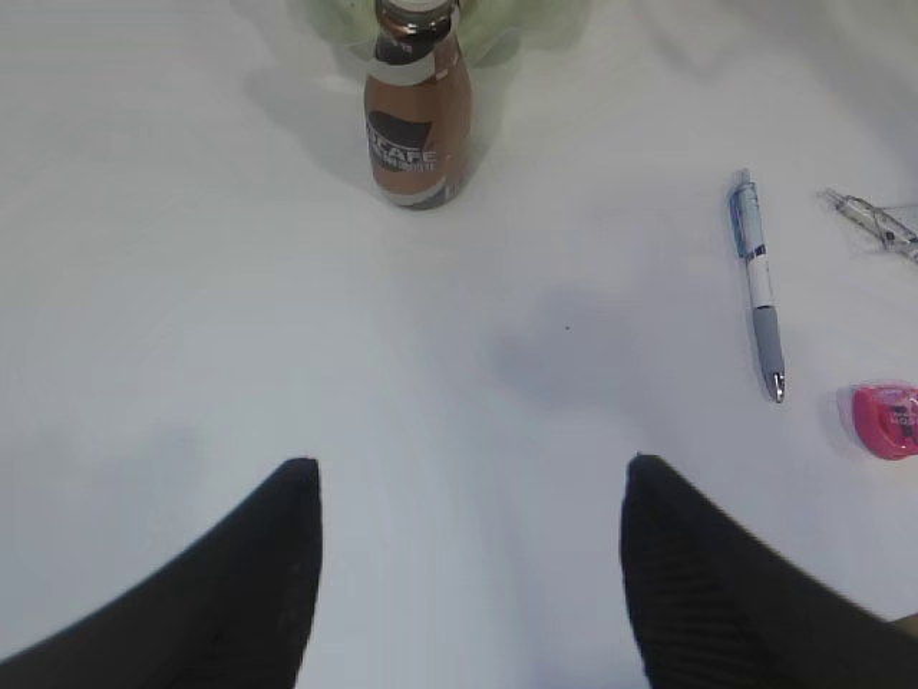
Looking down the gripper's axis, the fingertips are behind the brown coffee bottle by 24.9 cm.
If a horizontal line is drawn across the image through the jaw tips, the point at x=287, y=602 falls below it.
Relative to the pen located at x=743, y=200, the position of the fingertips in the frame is lower.
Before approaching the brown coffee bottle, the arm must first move 2.3 cm to the left and 5.5 cm up.
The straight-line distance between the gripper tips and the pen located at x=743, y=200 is 37.3 cm.
